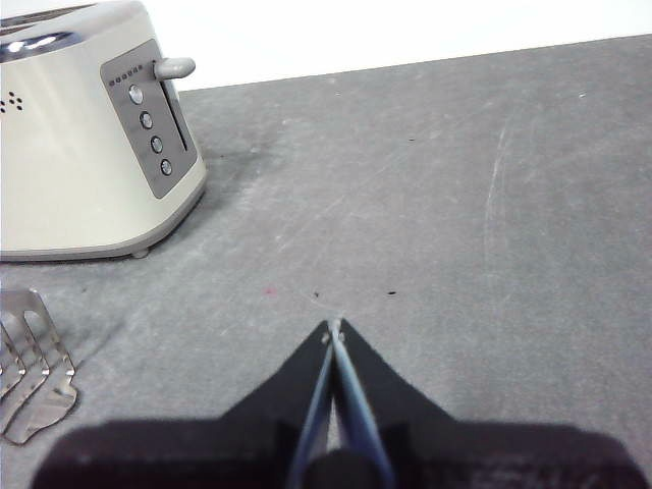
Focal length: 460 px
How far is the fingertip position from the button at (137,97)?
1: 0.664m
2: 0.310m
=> 2: 0.310m
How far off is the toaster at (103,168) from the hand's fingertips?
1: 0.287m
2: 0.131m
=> 1: 0.287m
